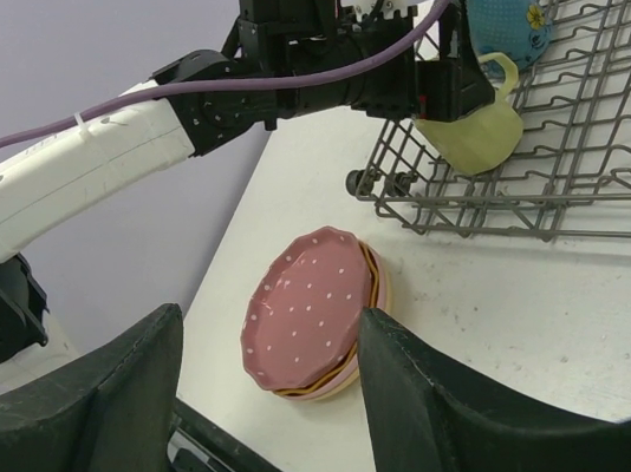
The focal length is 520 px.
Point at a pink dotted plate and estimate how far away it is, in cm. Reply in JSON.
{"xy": [312, 295], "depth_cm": 58.8}
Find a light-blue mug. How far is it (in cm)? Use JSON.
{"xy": [509, 24], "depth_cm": 52.5}
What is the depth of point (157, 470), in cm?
11.9
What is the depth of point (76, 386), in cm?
8.5
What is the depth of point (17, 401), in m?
0.078
